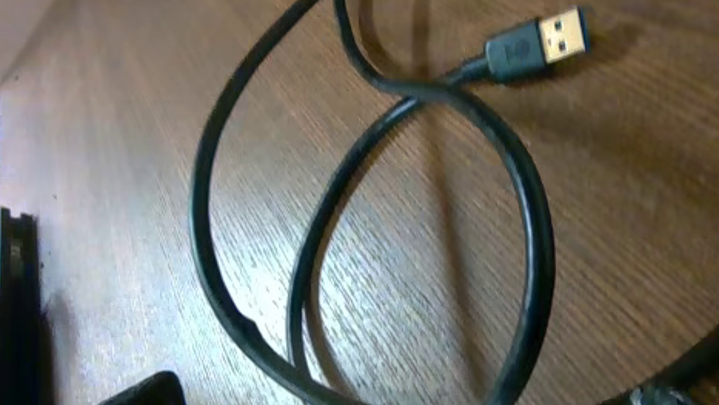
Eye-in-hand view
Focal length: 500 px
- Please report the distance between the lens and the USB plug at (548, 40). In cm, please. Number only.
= 14.8
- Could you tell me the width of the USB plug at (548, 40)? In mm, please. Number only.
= 15
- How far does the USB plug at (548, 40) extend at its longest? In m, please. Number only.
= 0.030
